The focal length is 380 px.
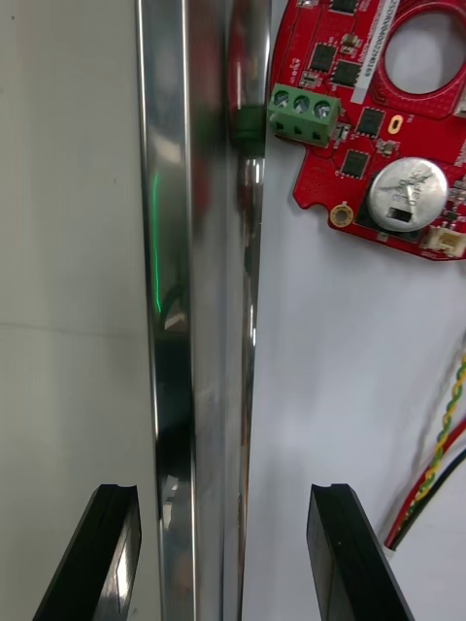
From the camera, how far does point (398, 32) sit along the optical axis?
9.4 centimetres

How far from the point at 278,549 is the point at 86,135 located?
0.504 ft

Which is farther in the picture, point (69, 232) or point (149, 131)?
point (69, 232)

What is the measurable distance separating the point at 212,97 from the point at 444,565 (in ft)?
0.542

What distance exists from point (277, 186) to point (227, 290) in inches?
1.28

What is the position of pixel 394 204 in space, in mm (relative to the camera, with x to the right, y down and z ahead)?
(37, -23, 84)

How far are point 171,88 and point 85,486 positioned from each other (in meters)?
0.138

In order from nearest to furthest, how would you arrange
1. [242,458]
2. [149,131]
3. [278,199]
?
1. [149,131]
2. [278,199]
3. [242,458]

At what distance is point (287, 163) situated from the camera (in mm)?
106

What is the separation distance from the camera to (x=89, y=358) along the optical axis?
13.1cm

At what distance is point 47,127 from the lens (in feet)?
0.373

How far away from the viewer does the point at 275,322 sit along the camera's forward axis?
117 mm

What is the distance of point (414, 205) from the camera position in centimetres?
8.3

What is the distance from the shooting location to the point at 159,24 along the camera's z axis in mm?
74

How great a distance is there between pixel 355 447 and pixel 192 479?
5.7cm

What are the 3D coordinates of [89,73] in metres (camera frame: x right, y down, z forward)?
(-0.039, -0.068, 0.109)

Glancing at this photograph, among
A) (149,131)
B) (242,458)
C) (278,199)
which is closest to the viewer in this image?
(149,131)

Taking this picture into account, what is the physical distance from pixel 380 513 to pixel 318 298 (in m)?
0.079

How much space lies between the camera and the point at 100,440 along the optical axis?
0.139 metres

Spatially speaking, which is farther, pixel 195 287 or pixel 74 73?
pixel 74 73

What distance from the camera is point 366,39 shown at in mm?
93

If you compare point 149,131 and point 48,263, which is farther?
point 48,263

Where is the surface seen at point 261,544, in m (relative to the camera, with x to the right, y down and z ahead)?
(0.013, 0.085, 0.138)
